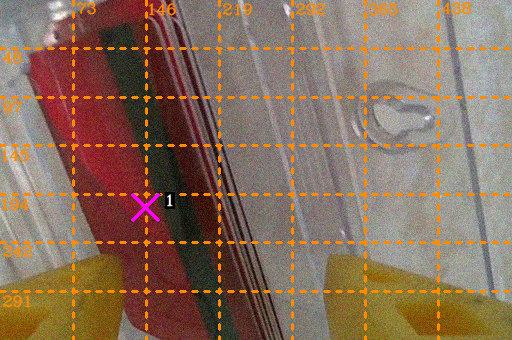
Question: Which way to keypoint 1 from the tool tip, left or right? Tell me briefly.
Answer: From what I can see, left.

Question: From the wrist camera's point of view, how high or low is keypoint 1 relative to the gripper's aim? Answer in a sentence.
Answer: That's 0.012 m up, gripper frame.

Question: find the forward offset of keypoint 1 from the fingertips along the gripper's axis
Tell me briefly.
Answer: Roughly 0.008 m ahead of the tips.

